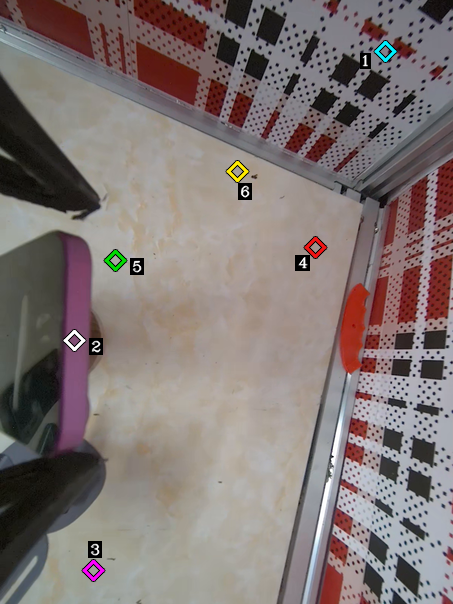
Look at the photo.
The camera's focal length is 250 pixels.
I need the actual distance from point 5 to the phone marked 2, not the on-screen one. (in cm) 19.8
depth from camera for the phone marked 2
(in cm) 7.6
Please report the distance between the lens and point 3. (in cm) 20.1
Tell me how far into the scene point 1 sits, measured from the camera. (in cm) 26.5
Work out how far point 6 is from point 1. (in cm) 16.0
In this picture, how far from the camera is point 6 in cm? 30.9
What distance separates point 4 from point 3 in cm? 38.6
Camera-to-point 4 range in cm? 31.6
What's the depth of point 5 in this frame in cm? 25.8
